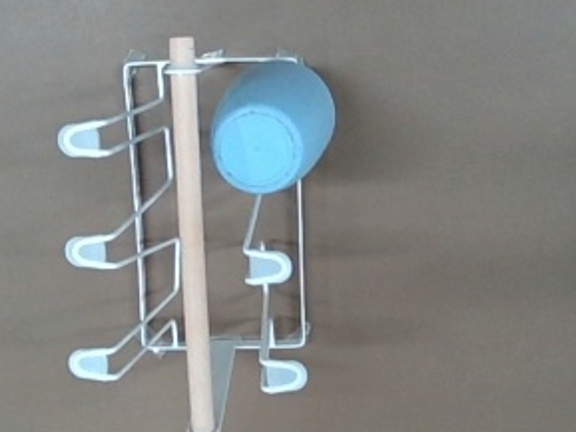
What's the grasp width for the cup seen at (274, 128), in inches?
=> 2.6 inches.
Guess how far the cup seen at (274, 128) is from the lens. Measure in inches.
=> 17.1 inches.
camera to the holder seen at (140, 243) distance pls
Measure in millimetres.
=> 617 millimetres.
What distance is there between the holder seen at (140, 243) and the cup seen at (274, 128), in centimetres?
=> 22.1 centimetres.
